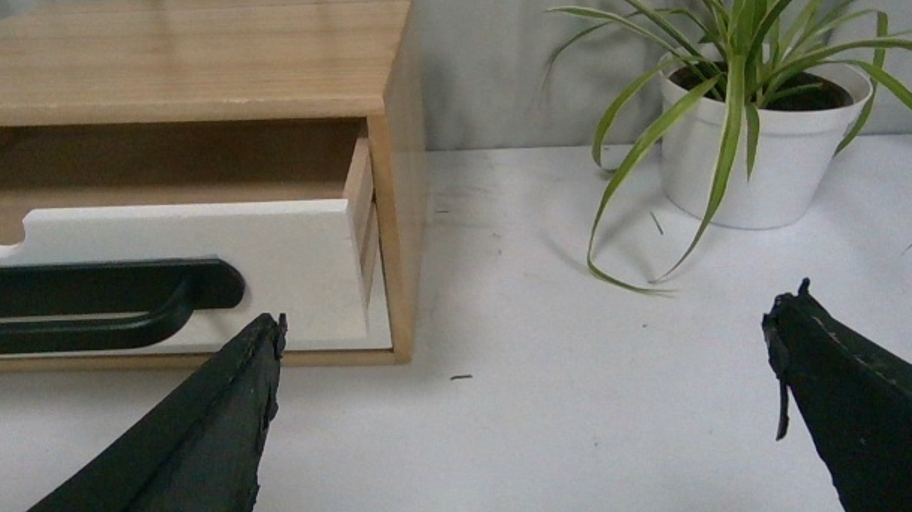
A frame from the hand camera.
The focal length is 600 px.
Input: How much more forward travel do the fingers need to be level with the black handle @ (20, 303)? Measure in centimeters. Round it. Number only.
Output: 13
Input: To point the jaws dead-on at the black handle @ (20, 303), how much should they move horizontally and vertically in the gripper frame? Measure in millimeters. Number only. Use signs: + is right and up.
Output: -207, -115
